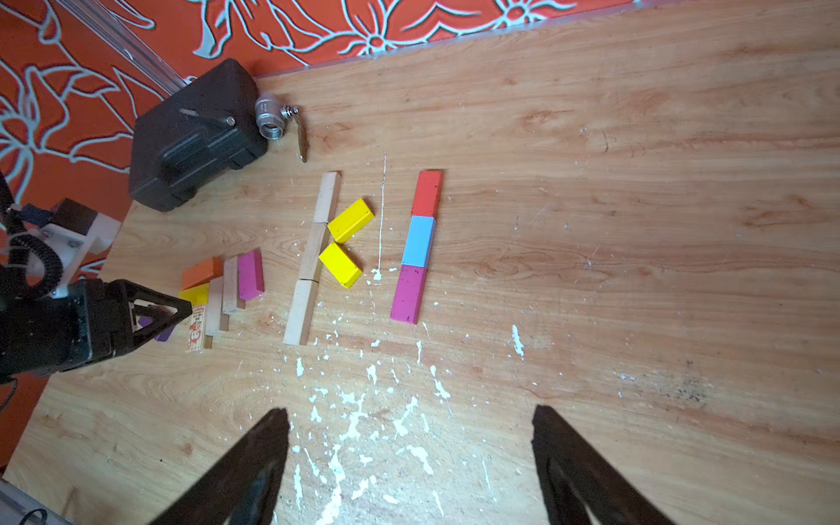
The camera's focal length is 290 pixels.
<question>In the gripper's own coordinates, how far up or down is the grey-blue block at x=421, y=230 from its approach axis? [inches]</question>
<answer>2 in down</answer>
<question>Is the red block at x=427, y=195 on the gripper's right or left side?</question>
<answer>Right</answer>
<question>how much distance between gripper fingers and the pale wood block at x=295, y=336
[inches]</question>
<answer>12 in</answer>
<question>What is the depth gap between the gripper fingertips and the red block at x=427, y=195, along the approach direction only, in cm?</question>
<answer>30 cm</answer>
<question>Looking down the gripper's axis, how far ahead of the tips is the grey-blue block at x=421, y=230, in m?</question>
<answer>0.27 m</answer>
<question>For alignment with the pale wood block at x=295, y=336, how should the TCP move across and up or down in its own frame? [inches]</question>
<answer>6 in left / 6 in down</answer>
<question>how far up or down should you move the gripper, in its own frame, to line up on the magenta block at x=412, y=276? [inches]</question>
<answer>3 in down</answer>
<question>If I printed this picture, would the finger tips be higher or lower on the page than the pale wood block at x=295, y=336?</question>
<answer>Lower</answer>
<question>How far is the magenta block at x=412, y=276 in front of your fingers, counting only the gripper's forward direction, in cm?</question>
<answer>23 cm</answer>
